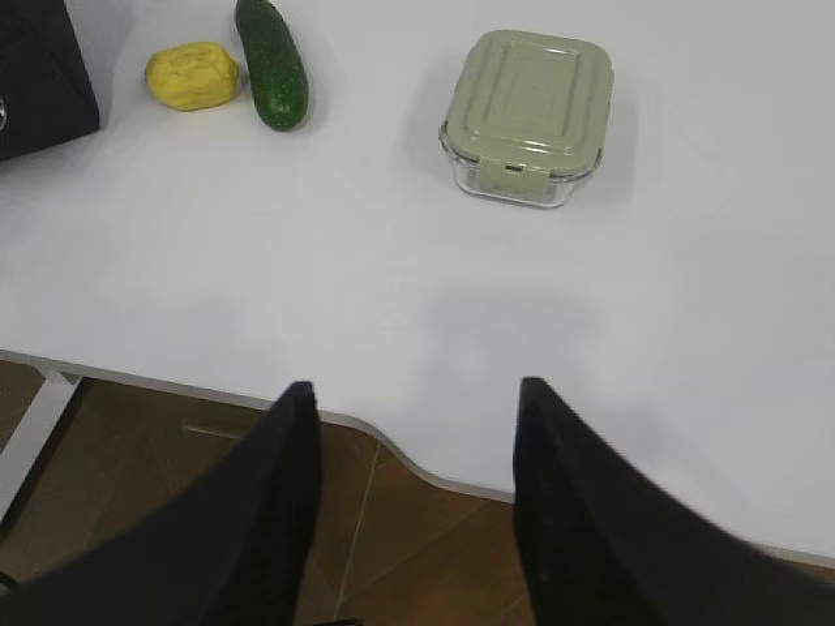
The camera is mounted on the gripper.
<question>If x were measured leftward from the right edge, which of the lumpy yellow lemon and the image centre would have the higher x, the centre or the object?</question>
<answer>the object</answer>
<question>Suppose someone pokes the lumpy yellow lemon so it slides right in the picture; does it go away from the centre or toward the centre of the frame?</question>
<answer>toward the centre</answer>
